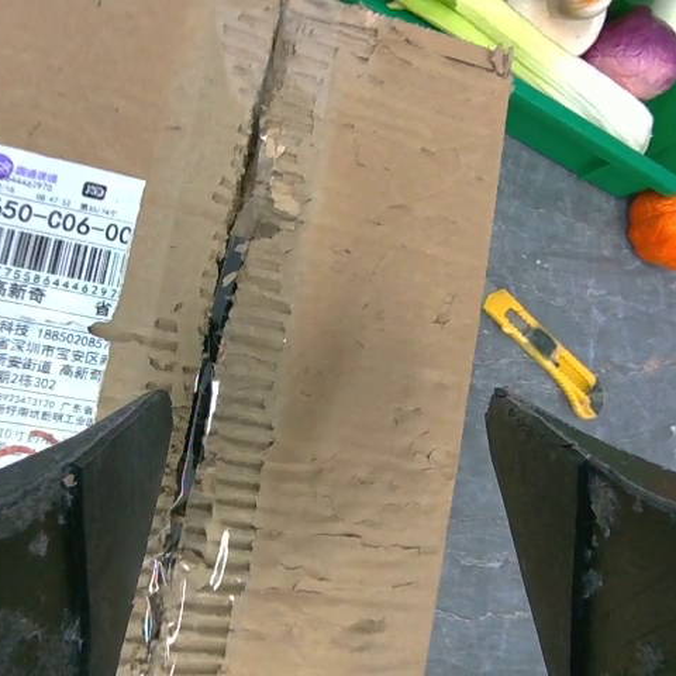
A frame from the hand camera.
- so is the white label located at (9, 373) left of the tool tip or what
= yes
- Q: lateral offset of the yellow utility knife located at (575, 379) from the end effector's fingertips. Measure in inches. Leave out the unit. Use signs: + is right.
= +7.4
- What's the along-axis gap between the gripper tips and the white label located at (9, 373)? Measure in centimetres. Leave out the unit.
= 1.2
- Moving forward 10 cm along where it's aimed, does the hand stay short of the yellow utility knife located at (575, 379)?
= yes
